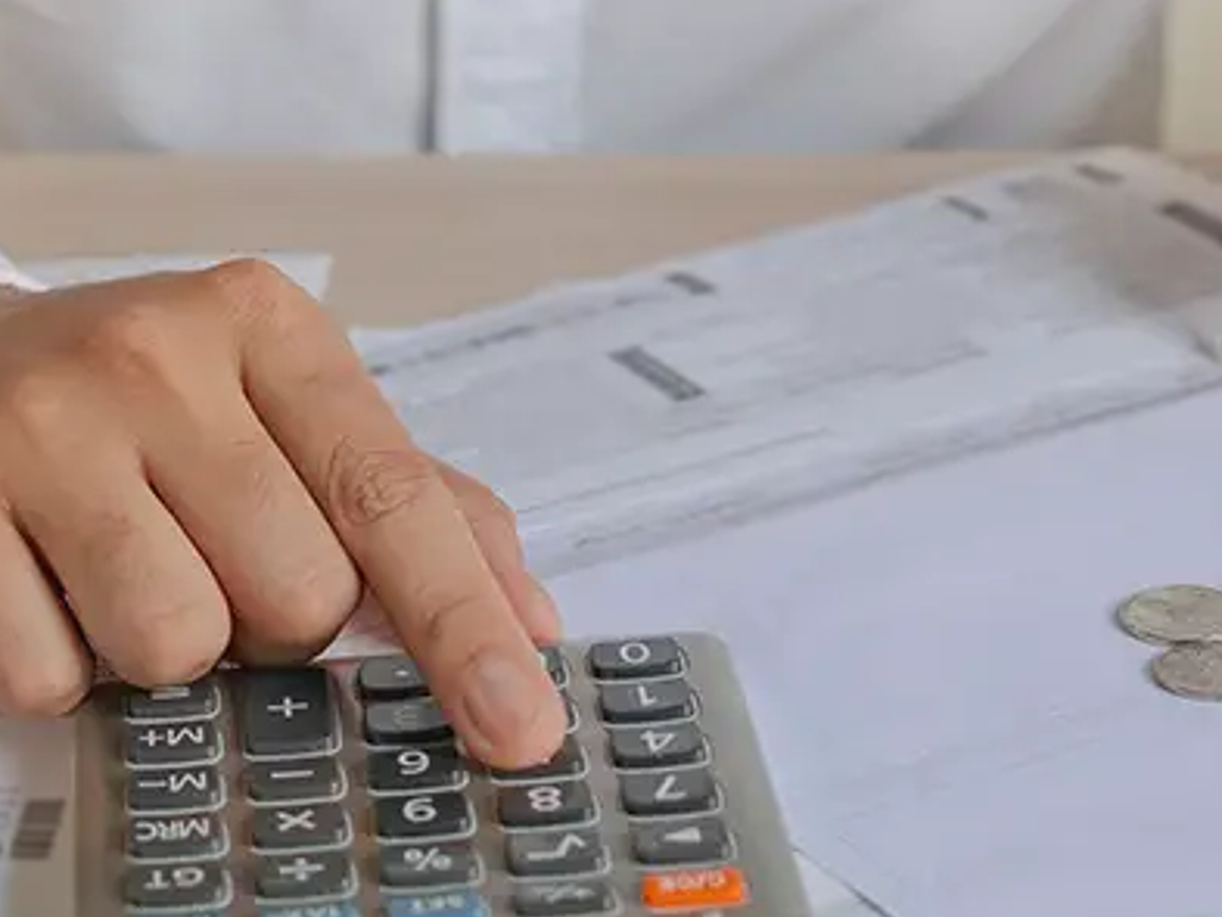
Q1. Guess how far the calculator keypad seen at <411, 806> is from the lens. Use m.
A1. 0.778m.

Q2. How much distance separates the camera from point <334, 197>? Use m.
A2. 1.131m.

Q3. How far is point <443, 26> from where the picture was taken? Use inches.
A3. 49.8in.

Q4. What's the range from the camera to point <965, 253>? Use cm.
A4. 106.4cm.

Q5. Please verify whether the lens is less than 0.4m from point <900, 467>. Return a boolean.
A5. False

